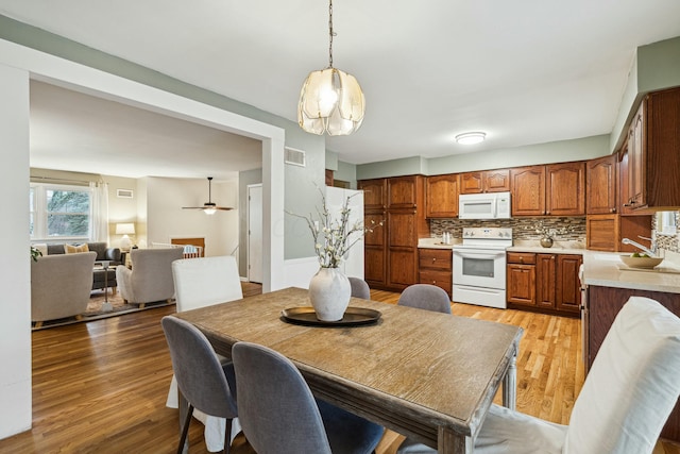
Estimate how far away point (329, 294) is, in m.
1.593
